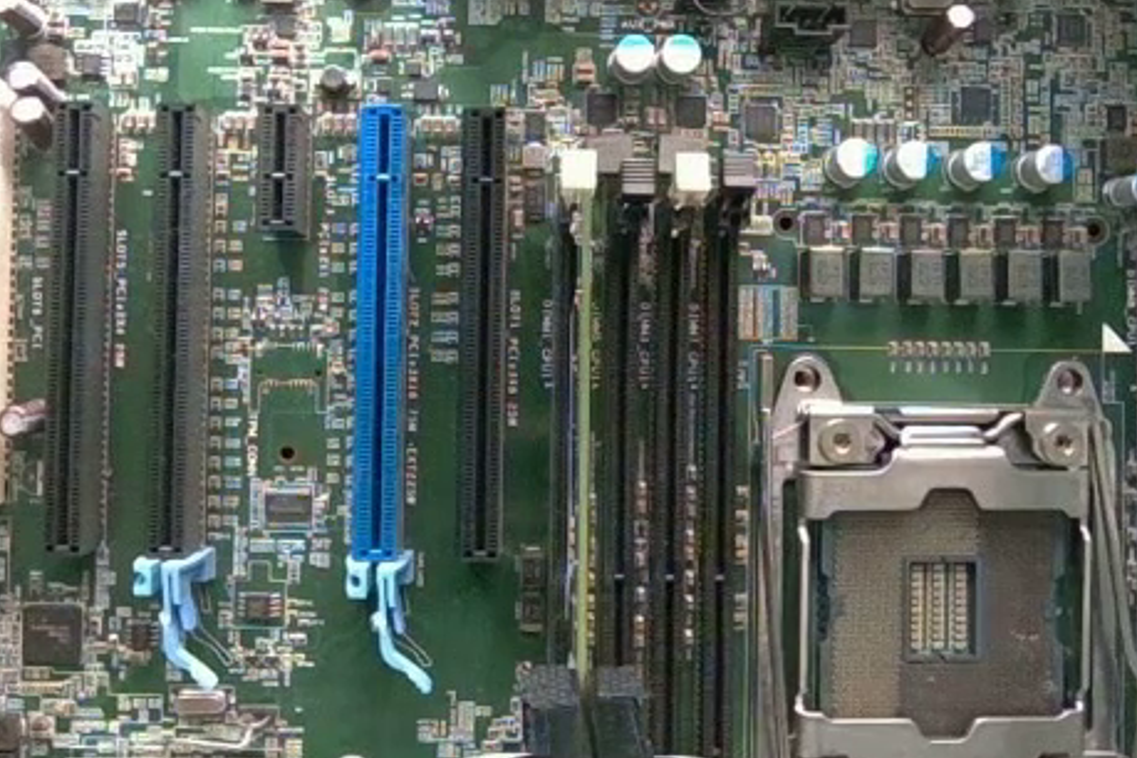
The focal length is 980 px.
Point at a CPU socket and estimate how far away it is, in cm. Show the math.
Location: (945, 632)
Opposite edges: (756, 599), (1128, 609)
Size in pixels = √((1128 − 756)² + (609 − 599)²) = 372 px
Actual size ≈ 7.8 cm
Depth = focal length × actual size ÷ size in pixels = 980 × 7.8 ÷ 372 = 20.5 cm
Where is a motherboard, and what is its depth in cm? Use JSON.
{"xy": [390, 320], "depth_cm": 19.5}
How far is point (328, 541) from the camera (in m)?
0.200
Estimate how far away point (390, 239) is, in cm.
19.5
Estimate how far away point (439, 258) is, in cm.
20.2
